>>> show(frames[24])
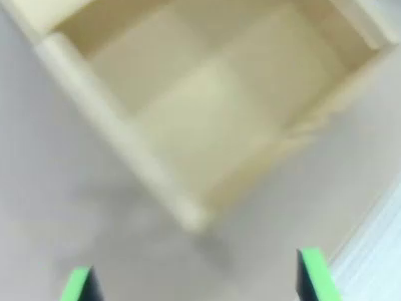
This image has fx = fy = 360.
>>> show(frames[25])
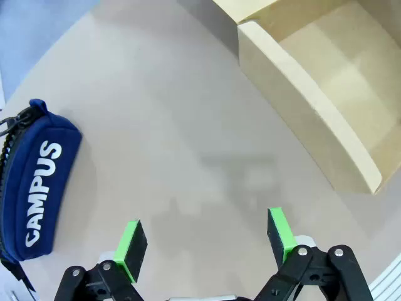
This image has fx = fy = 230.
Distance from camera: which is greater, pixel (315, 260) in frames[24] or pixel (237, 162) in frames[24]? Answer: Farther: pixel (237, 162) in frames[24]
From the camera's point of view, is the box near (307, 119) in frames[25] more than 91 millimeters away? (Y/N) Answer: Y
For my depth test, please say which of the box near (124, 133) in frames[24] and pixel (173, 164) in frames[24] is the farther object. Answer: Pixel (173, 164) in frames[24], it's more distant.
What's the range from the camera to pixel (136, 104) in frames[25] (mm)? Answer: The camera is 274 millimeters from pixel (136, 104) in frames[25].
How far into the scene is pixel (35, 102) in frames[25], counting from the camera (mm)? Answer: Close to 216 millimeters.
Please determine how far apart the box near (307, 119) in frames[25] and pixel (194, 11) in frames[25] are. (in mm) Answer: It's about 222 millimeters.
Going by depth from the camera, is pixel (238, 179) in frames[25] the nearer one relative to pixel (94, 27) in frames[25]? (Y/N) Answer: Y
